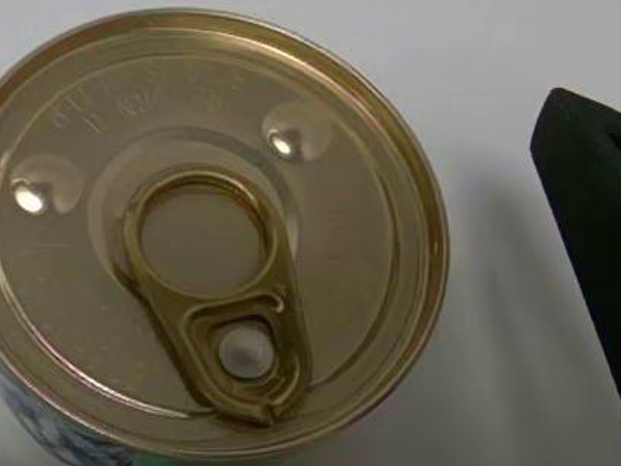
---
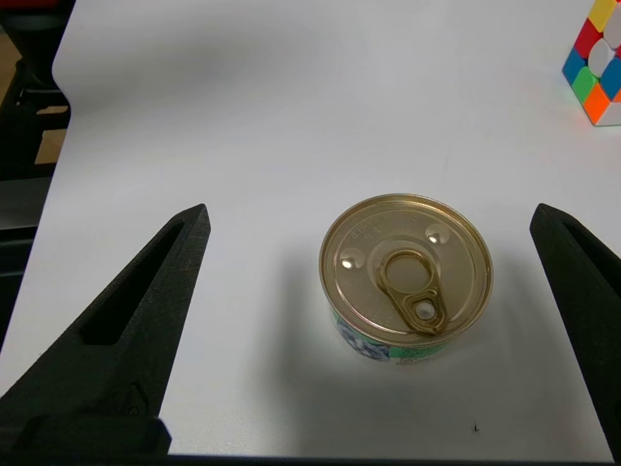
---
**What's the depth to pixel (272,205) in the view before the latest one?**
It's about 13.8 cm away.

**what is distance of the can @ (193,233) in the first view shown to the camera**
Estimated at 13.3 cm.

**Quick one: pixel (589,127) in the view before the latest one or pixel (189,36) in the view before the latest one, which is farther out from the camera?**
Farther: pixel (189,36) in the view before the latest one

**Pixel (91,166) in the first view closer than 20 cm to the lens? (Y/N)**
Y

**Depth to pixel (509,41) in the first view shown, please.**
I'd estimate 21.8 cm.

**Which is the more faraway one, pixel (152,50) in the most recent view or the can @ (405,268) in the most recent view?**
Farther: pixel (152,50) in the most recent view

